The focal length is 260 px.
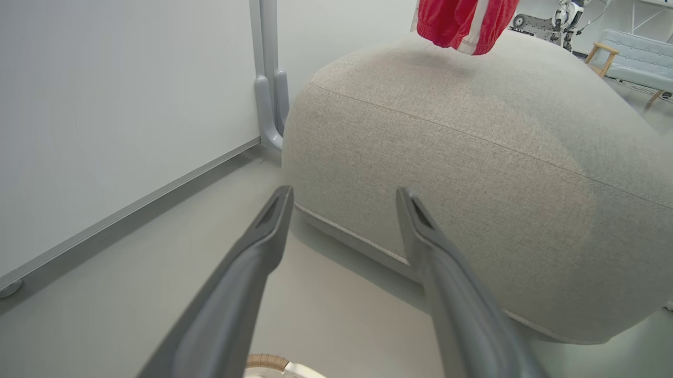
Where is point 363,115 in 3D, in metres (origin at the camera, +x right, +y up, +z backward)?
(0.035, 0.084, -0.334)

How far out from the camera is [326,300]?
1.477 ft

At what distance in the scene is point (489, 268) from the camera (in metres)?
0.323

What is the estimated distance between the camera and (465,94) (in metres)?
0.324

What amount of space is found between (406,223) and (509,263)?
0.297 metres

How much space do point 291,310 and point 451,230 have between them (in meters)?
0.293

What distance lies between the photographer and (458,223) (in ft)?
1.031

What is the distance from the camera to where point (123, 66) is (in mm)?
376

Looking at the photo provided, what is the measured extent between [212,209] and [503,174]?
560 mm

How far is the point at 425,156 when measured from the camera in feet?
1.007

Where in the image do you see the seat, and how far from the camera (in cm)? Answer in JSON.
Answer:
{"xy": [472, 157], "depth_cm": 28.8}

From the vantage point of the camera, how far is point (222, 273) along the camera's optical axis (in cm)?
6.6

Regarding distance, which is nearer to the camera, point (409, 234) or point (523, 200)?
point (409, 234)

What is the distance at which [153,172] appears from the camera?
19.19 inches

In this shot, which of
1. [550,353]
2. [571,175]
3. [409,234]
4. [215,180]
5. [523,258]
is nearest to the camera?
[409,234]

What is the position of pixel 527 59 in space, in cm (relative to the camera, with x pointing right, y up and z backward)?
(35.6, 22.6, -46.6)

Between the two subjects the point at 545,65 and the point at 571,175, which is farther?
the point at 545,65

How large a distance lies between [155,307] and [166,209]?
0.742ft
